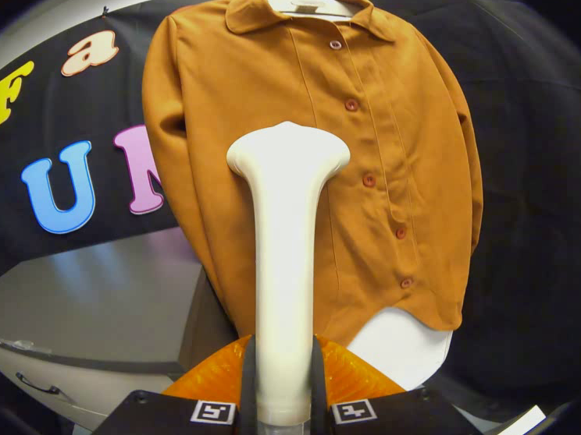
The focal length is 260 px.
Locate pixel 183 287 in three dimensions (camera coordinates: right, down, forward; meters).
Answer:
(-0.092, 0.068, 0.197)

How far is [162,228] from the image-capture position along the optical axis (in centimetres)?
76.0

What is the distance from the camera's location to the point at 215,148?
23.6 centimetres

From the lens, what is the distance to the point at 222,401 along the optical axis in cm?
6.7

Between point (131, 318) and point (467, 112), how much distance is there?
0.51 metres

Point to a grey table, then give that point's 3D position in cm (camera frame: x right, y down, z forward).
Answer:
(92, 306), at (-18.1, 9.0, 16.7)

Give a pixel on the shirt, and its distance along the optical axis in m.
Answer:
[359,217], 0.281 m

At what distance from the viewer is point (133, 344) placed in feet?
0.40

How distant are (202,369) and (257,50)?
1.075 ft

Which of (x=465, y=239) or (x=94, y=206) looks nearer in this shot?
(x=465, y=239)

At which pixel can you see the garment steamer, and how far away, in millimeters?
[286, 252], 133 millimeters

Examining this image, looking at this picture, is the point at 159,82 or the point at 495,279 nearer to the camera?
the point at 159,82

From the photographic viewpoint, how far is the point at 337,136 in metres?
0.26

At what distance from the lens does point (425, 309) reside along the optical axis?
0.32 m

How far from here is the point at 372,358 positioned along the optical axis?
324 mm

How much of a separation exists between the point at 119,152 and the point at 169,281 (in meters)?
0.69

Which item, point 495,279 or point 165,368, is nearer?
point 165,368

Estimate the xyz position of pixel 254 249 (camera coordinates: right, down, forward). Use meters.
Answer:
(-0.036, 0.036, 0.252)

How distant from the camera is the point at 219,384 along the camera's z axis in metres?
0.08

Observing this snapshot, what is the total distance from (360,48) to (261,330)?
363mm
